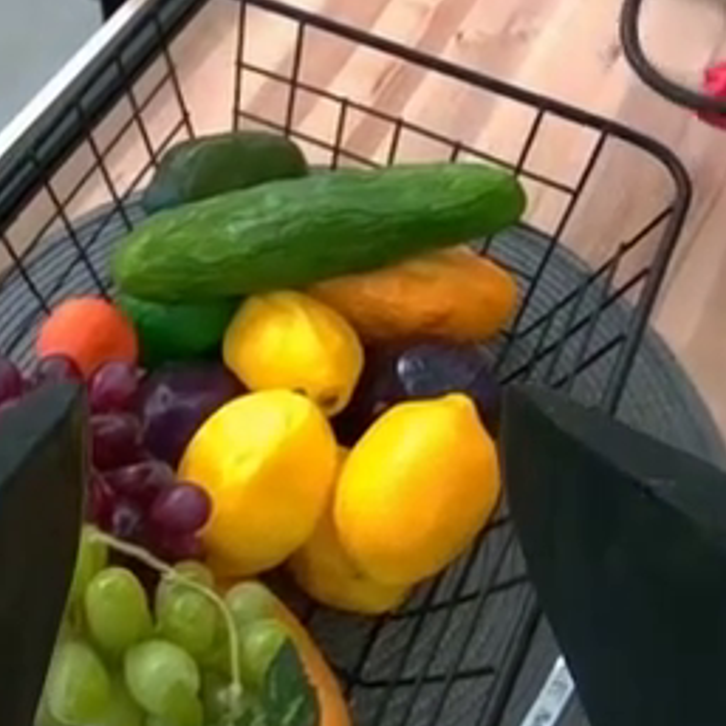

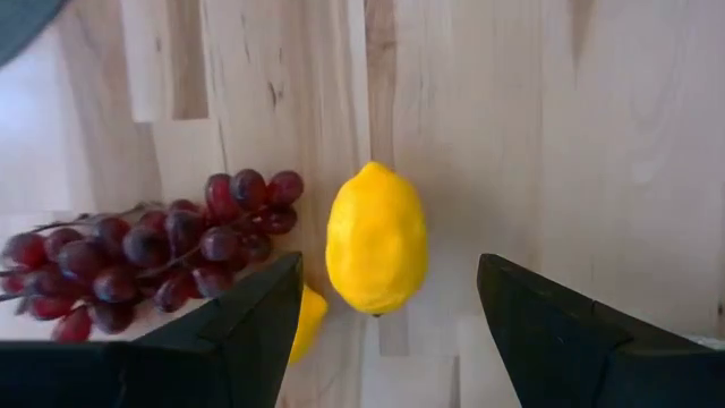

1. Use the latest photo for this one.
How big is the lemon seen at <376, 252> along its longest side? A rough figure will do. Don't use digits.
three inches
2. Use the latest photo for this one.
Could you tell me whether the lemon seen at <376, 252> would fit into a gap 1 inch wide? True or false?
false
